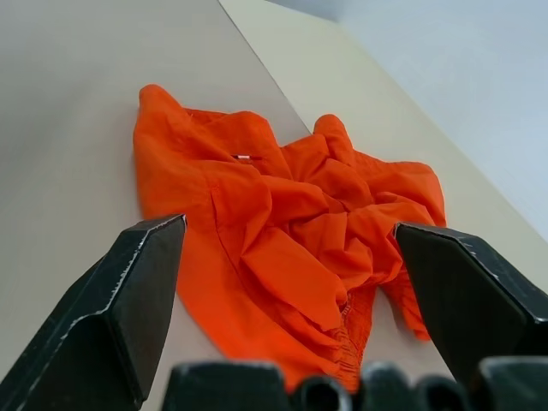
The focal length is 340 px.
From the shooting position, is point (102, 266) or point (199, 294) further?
point (199, 294)

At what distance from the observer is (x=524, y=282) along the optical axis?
0.062 m

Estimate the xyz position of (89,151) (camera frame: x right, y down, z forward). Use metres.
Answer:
(-0.142, -0.042, 0.264)

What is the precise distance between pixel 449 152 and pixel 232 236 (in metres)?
0.546

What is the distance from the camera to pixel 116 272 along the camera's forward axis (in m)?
0.064

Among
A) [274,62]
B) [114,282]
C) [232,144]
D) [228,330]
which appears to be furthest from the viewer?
[274,62]

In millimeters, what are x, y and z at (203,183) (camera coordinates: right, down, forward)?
(-48, -15, 244)

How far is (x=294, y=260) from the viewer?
0.773 feet

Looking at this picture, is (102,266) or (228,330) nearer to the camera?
(102,266)

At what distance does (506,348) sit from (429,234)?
0.100 feet

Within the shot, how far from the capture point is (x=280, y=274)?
0.230 m

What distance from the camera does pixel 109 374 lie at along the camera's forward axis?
0.060m

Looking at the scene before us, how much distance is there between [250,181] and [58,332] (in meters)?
0.201

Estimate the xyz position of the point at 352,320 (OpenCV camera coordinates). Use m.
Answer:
(0.062, 0.087, 0.252)

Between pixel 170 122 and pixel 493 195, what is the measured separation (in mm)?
583

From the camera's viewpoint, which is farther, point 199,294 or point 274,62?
point 274,62

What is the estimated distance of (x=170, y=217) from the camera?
94 millimetres

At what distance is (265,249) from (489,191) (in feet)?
1.771

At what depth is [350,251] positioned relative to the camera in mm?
256

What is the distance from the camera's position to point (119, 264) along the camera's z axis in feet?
0.214

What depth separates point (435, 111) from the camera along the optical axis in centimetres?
69.9

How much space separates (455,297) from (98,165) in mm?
260

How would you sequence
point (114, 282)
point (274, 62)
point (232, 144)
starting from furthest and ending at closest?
1. point (274, 62)
2. point (232, 144)
3. point (114, 282)
